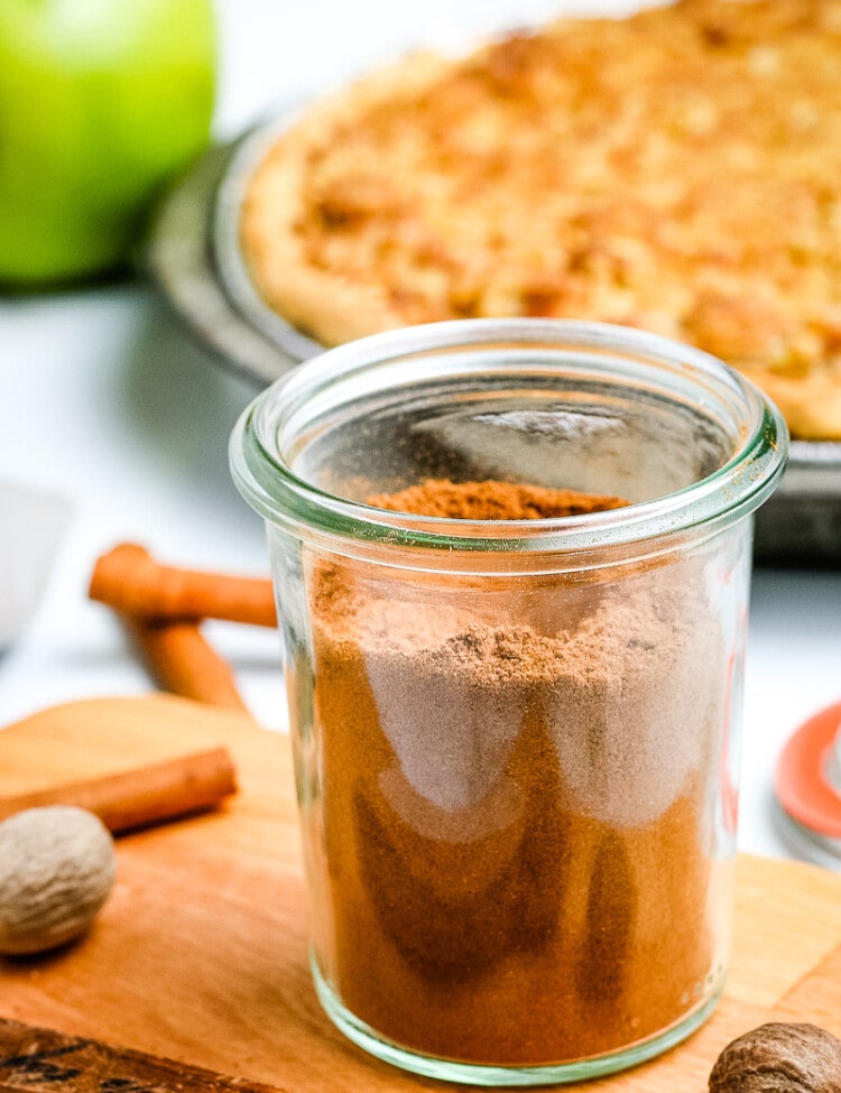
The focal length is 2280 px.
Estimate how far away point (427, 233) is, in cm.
48.6
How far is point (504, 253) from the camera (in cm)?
47.8
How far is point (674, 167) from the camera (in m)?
0.52
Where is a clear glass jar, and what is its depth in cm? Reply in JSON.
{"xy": [517, 684], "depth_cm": 25.3}
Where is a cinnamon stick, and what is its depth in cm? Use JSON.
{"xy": [178, 590], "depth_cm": 38.9}
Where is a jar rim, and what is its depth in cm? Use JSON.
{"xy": [530, 533], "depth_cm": 24.6}
